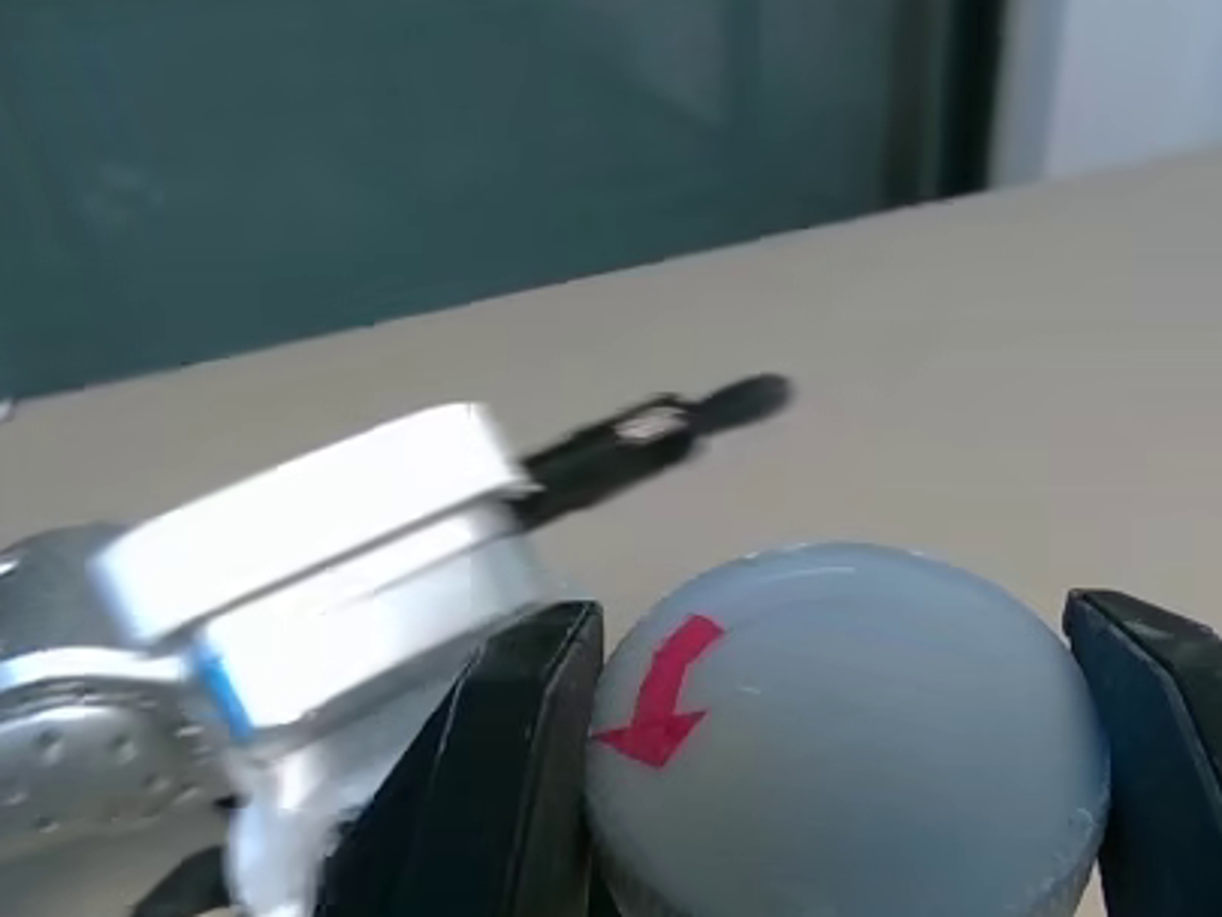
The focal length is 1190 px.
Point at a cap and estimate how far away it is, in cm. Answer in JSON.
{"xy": [849, 773], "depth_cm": 11.2}
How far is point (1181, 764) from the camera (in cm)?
9.9
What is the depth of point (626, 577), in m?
0.572
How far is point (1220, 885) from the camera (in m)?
0.089
